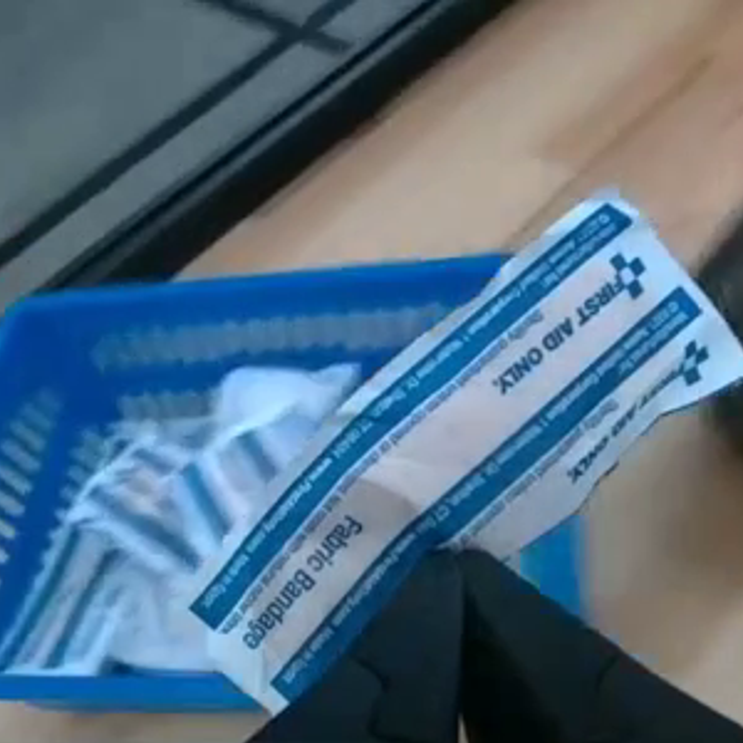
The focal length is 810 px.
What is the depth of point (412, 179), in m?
0.319
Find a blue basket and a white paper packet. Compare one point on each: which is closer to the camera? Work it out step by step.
Blue basket: pixel (110, 355), depth ~ 22.4 cm
White paper packet: pixel (466, 449), depth ~ 11.0 cm
Comparison: 11.0 < 22.4
Answer: white paper packet
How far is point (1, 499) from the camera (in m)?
0.215
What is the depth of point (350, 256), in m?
0.302
